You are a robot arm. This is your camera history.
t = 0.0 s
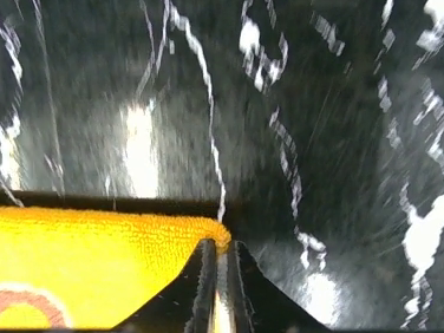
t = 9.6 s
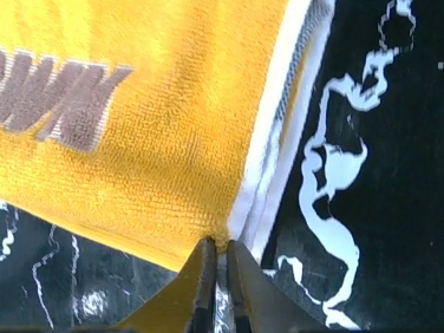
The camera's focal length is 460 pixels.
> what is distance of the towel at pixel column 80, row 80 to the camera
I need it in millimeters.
184 millimetres
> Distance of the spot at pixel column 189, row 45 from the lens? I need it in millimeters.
169 millimetres
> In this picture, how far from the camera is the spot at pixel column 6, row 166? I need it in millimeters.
179 millimetres
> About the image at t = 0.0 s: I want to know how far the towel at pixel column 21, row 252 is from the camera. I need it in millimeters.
167 millimetres
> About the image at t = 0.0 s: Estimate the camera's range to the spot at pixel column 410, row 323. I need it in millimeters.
158 millimetres
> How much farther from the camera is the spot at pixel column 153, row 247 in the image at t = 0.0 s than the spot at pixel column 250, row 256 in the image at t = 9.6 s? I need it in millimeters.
32 millimetres
